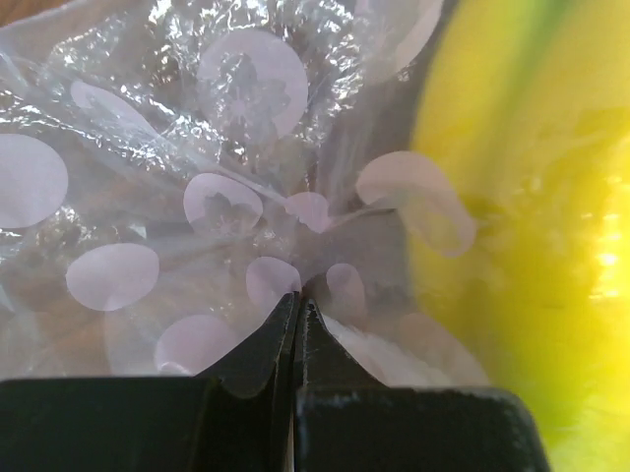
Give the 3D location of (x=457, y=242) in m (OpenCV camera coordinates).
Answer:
(0.042, 0.001, 0.118)

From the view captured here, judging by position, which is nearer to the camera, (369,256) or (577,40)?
(577,40)

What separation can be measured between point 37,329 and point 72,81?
9.3 cm

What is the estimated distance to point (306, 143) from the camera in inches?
4.64

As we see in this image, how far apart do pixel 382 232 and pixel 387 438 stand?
0.10 meters

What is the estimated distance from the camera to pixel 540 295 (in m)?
0.11

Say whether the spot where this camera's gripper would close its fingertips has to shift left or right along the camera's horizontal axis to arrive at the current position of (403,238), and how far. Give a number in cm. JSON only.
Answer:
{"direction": "right", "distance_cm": 3.5}

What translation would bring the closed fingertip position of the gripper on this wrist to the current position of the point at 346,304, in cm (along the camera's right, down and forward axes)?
(1.7, -0.1, -1.1)

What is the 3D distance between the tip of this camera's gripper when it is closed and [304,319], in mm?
31

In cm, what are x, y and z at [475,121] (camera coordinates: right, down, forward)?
(4.2, -3.2, 10.3)

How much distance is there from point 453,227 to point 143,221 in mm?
106

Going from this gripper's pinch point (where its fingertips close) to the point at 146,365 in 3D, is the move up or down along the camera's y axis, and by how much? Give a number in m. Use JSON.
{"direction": "down", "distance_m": 0.024}

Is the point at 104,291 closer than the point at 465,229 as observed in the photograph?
No

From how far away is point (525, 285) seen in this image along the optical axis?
0.364ft

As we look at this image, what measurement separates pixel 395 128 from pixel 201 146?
60 mm

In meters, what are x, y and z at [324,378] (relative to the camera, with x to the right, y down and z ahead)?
(0.001, 0.028, 0.076)

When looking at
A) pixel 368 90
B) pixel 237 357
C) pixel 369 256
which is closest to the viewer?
pixel 237 357

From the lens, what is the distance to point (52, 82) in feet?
0.39

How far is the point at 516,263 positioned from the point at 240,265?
0.09m

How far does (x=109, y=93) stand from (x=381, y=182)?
0.293 feet

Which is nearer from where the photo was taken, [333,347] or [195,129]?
[333,347]

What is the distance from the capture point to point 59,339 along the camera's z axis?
0.15m

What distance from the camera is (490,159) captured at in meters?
0.10

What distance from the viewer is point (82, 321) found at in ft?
0.48

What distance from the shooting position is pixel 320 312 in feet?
0.46

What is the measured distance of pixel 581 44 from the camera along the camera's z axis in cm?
9.2

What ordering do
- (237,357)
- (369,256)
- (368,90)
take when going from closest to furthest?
(237,357) < (368,90) < (369,256)
